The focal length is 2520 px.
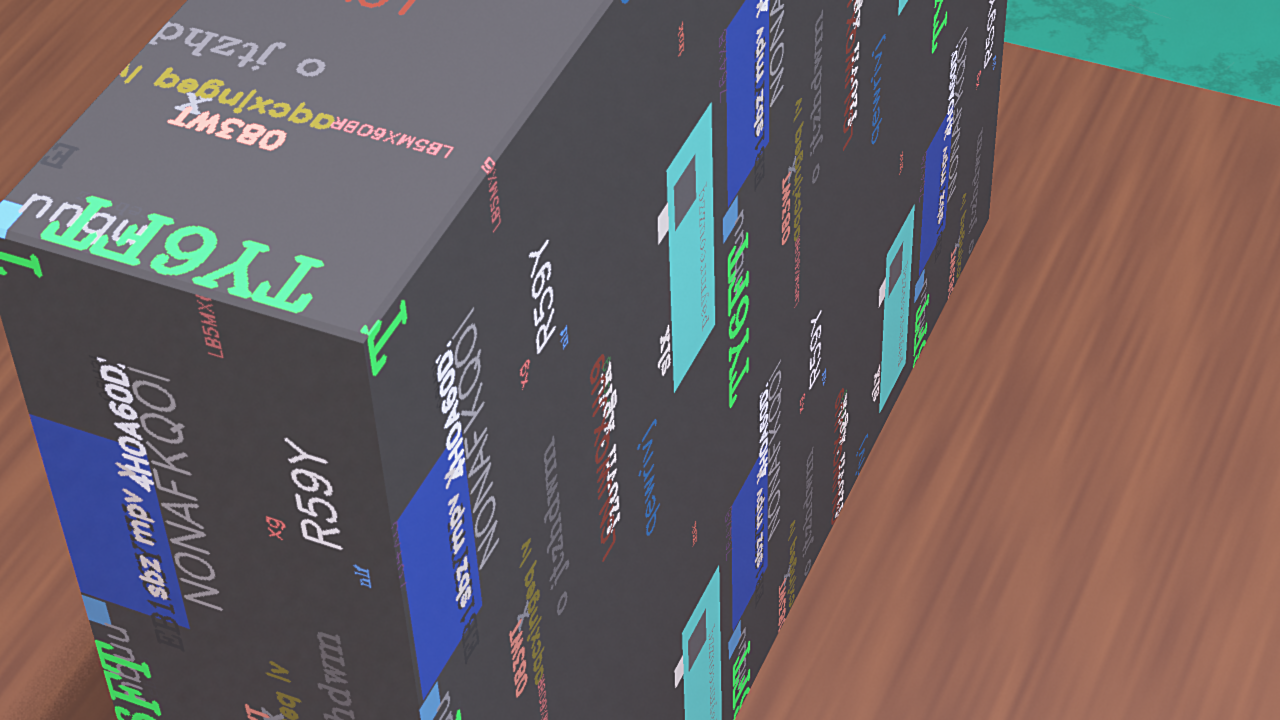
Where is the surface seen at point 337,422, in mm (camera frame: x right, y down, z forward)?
(-38, 8, 313)

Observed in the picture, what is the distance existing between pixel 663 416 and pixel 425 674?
0.086 meters

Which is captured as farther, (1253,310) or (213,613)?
(1253,310)

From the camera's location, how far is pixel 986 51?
576 mm

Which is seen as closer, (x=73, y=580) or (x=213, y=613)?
(x=213, y=613)

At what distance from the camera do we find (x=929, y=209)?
56.4cm

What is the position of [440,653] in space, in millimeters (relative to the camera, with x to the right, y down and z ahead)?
(-28, 41, 352)

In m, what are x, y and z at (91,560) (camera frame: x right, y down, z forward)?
(-0.078, 0.029, 0.359)

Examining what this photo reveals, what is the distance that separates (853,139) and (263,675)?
18.0cm

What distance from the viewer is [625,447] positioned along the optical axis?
1.328ft

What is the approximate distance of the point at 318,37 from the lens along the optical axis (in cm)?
34.2

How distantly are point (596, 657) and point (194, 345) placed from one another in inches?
5.01

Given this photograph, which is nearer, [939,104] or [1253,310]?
[939,104]

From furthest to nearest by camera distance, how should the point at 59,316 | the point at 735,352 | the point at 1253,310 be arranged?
the point at 1253,310 > the point at 735,352 > the point at 59,316

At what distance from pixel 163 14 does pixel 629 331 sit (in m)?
0.350

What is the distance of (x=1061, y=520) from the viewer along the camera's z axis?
0.558m

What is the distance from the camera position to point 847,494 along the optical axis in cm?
56.3

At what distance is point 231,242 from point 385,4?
51 millimetres

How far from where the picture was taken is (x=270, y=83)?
1.100 ft

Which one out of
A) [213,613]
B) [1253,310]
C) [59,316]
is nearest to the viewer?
[59,316]

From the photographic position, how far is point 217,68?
33.8cm

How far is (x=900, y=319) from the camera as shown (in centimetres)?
56.6

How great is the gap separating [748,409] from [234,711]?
0.433 ft
